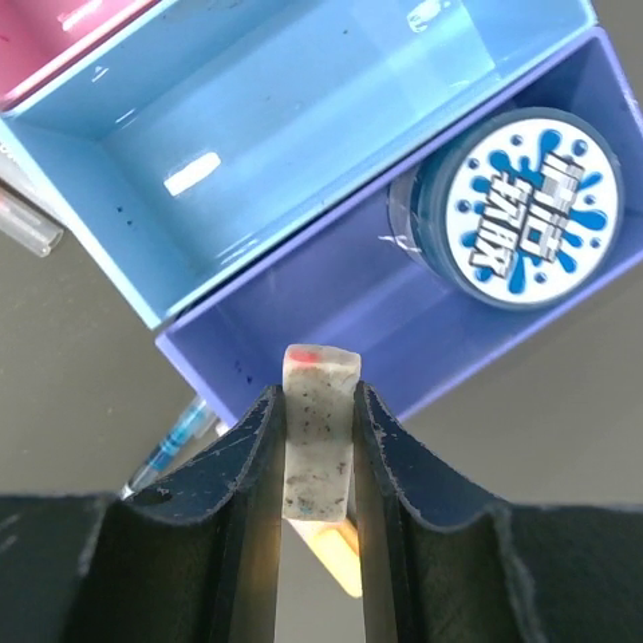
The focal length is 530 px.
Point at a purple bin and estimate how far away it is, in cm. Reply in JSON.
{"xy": [339, 287], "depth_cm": 24.1}
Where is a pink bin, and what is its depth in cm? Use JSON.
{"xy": [8, 46], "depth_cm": 17.7}
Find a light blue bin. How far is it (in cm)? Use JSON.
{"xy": [223, 121], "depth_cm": 22.1}
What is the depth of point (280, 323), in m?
0.243
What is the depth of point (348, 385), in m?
0.139
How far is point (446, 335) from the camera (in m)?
0.214
